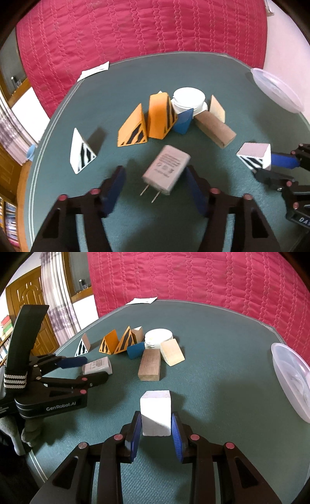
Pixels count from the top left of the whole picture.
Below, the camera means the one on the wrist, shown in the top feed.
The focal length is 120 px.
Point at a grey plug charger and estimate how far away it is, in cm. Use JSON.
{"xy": [166, 172], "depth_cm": 10.4}
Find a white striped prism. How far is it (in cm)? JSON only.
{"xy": [79, 153], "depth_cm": 12.4}
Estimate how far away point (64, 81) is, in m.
0.465
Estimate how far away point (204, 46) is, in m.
0.476
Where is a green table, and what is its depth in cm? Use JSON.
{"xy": [116, 97], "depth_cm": 23.9}
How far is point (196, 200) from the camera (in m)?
0.077
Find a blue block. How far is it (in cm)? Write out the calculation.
Position in the image: (183, 122)
Opposite edges: (178, 133), (188, 109)
Span in pixels = √((188 − 178)² + (133 − 109)²) = 26 px
True span ≈ 3.4 cm
Depth = focal length × true span ÷ span in pixels = 120 × 3.4 ÷ 26 = 15.7 cm
